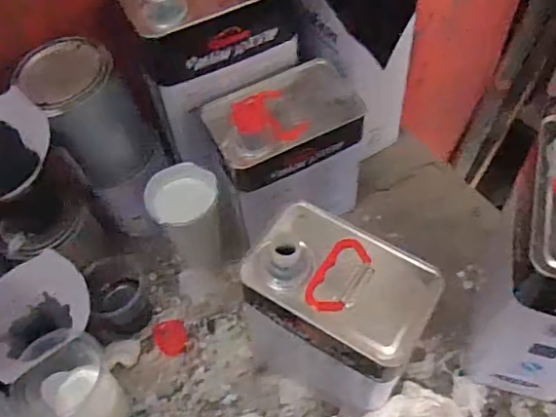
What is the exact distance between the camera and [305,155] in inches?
24.63

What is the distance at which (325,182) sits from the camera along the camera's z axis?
715 mm

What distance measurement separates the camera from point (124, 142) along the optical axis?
649 millimetres

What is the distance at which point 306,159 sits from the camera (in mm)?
627

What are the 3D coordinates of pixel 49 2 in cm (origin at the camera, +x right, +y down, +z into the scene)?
(-22.9, -20.6, 55.8)

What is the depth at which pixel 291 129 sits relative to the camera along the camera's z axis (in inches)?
23.97

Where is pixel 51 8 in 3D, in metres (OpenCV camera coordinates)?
(-0.229, -0.202, 0.562)

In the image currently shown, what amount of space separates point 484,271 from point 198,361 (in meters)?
0.365

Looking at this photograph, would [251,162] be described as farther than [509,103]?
No

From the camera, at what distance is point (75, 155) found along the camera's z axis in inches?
24.47

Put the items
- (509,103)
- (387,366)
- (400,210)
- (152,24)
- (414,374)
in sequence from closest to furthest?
(387,366) < (152,24) < (414,374) < (400,210) < (509,103)

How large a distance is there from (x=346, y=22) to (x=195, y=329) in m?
0.401

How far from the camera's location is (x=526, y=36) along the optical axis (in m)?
0.938

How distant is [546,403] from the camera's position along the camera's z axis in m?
0.613

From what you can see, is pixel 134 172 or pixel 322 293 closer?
pixel 322 293

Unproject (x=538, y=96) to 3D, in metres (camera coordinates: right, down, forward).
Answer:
(0.452, -0.193, 0.964)

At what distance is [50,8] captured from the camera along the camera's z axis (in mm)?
561

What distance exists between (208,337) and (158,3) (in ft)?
1.259

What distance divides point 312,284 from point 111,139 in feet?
0.982

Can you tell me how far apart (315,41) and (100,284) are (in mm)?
382

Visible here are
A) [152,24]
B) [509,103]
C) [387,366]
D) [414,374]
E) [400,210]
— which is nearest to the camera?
[387,366]

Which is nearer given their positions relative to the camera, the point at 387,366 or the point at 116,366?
the point at 387,366

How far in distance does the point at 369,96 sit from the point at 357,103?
0.096 metres
